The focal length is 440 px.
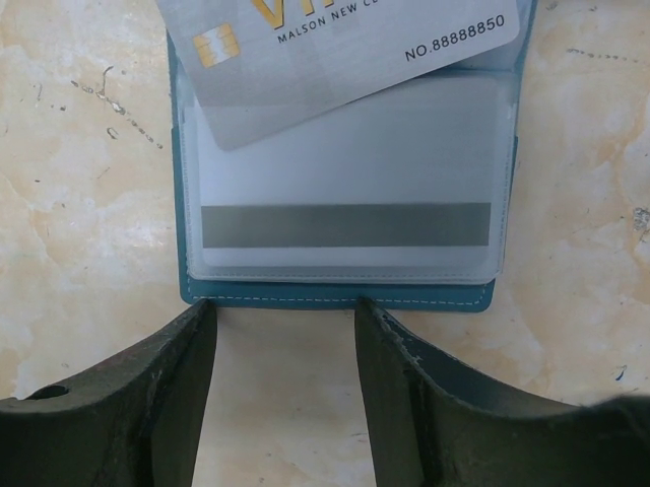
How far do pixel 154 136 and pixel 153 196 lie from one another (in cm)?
1.9

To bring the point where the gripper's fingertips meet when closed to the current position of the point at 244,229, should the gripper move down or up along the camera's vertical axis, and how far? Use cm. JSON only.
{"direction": "up", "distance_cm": 2.6}

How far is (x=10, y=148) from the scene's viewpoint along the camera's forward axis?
131 millimetres

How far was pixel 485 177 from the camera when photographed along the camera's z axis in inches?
5.14

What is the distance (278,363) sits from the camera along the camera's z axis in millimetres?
157

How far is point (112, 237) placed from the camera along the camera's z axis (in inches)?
5.53

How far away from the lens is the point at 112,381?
0.08 m

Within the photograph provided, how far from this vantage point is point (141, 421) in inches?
2.85

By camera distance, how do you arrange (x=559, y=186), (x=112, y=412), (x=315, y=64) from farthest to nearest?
1. (x=559, y=186)
2. (x=315, y=64)
3. (x=112, y=412)

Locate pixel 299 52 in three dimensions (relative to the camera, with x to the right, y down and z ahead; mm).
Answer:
(-7, -52, 119)

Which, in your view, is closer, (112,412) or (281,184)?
(112,412)

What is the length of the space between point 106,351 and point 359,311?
0.09 m

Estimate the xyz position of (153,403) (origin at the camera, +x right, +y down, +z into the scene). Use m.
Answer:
(-0.032, 0.029, 0.078)

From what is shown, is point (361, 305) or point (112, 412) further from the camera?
point (361, 305)

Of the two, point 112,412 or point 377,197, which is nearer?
point 112,412

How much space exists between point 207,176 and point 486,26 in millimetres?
87

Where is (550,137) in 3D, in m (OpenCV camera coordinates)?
(0.070, -0.033, 0.140)

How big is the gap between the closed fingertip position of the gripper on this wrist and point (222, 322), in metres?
0.02

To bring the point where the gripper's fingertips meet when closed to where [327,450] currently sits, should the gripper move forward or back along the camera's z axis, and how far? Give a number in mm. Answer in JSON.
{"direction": "forward", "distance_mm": 20}

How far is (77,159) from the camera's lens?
5.24 inches

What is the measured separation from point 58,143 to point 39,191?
0.02 metres

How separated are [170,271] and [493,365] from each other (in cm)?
11.9

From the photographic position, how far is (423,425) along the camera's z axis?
75 millimetres

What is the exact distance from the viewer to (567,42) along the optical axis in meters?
0.13

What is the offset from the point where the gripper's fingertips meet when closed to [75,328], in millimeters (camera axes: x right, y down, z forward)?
(-74, 8, 0)

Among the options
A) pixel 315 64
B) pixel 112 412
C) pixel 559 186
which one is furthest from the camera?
pixel 559 186

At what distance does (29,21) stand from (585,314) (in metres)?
0.20
